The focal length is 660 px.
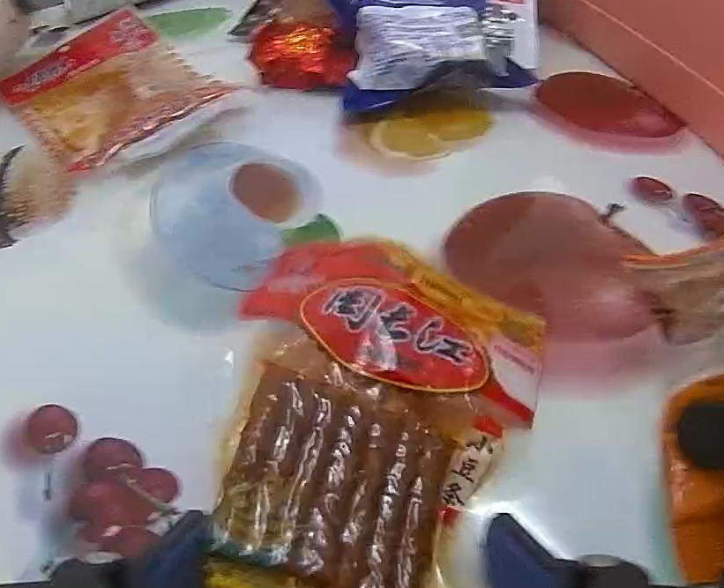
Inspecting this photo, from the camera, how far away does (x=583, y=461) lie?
16.9cm

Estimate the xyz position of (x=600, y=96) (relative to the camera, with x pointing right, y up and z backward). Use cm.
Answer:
(13.4, 11.5, -34.8)

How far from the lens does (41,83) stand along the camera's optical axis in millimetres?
355

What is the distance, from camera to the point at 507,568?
117 millimetres

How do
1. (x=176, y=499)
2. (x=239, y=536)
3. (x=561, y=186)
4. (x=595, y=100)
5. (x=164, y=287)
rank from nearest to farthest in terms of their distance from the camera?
(x=239, y=536) → (x=176, y=499) → (x=164, y=287) → (x=561, y=186) → (x=595, y=100)

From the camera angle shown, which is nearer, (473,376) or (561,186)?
(473,376)

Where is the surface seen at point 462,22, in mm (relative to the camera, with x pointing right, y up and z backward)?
(53, 146, -329)

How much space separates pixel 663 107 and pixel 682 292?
0.680 feet

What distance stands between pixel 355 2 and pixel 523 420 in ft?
0.840

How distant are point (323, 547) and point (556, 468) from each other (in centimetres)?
6.9

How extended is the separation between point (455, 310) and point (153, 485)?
0.096 metres

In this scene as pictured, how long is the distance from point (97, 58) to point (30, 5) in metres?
0.057

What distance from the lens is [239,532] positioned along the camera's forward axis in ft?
0.443

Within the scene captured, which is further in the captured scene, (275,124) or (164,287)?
(275,124)

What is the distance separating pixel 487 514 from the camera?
157mm

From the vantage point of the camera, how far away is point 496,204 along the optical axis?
0.262 meters

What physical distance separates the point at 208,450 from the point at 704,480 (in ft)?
0.442

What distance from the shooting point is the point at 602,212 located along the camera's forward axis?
25.9cm

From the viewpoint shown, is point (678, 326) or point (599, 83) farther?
point (599, 83)

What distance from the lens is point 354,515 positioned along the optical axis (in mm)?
140

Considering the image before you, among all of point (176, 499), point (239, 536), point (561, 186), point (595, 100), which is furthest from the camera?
point (595, 100)

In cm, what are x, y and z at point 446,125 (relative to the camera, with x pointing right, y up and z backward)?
(4.1, 8.2, -31.2)

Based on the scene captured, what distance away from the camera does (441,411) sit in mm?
167
